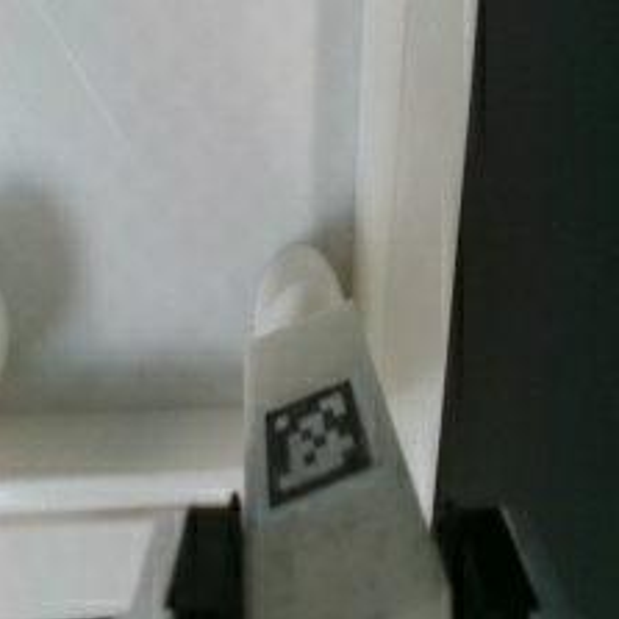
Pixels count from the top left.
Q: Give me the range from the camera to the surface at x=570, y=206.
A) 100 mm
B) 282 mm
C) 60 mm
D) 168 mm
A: D
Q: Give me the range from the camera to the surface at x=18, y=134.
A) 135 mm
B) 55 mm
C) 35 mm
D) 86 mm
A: A
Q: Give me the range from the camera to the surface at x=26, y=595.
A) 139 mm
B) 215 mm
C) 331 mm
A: A
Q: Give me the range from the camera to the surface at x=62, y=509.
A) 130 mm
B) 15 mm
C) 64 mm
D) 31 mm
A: A
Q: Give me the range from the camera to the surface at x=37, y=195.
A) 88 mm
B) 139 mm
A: B
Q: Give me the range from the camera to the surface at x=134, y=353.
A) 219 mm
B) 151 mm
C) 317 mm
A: B
